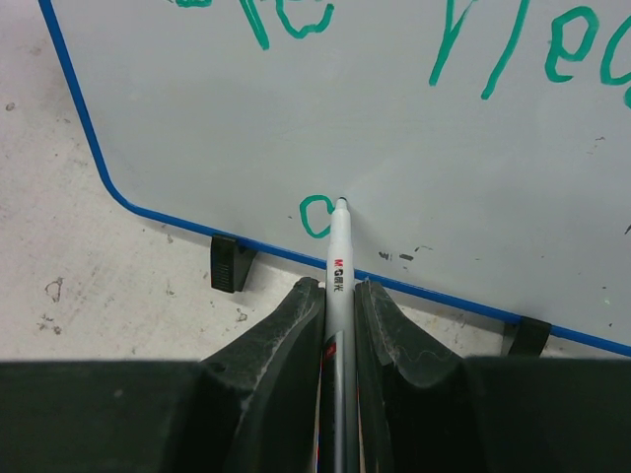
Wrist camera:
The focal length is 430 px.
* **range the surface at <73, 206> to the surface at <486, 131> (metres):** 0.25
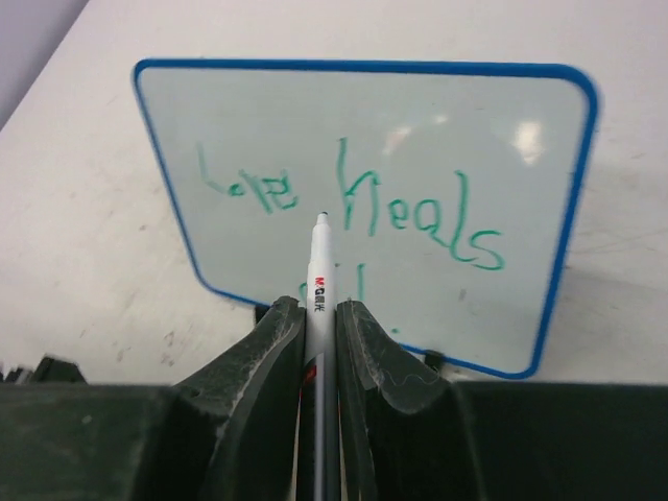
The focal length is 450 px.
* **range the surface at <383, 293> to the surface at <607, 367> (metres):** 0.17
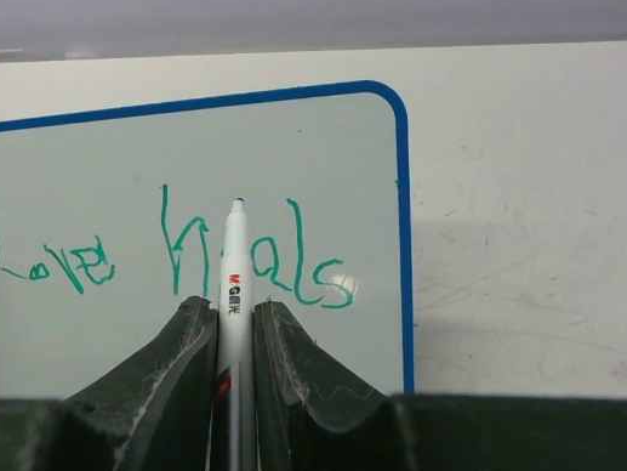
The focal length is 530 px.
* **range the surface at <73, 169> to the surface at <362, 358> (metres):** 0.20
